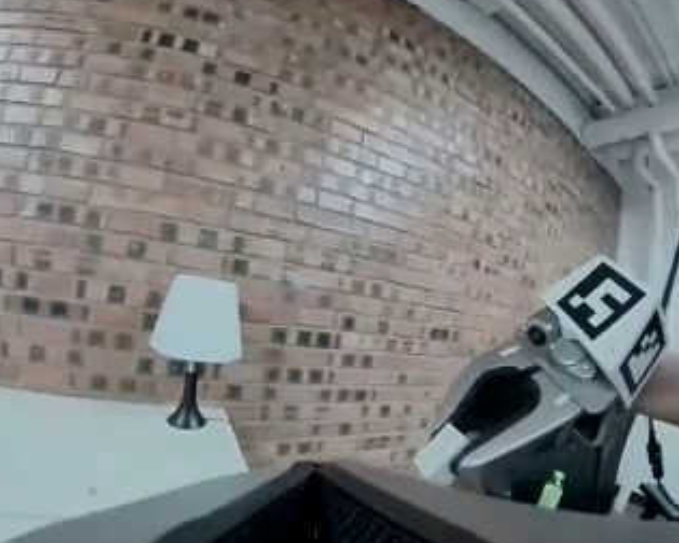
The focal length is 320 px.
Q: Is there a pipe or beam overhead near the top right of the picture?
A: Yes, there is.
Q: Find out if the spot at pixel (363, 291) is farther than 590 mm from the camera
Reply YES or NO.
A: YES
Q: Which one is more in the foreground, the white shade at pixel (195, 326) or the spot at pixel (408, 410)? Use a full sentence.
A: The nearer to the camera, of the white shade at pixel (195, 326) and the spot at pixel (408, 410), is the white shade at pixel (195, 326).
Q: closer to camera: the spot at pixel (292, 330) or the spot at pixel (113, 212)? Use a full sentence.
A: Comparing the spot at pixel (292, 330) and the spot at pixel (113, 212), the smaller distance from the camera belongs to the spot at pixel (113, 212).
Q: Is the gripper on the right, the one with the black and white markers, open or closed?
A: Closed on a white object
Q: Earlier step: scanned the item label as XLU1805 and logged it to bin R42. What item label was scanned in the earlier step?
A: The item label scanned was XLU1805.
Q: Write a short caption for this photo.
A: A robot's-eye view of a room with a brick wall, a small table lamp and a gripper carrying printed markers.
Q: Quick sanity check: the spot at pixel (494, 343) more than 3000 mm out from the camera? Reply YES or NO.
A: NO
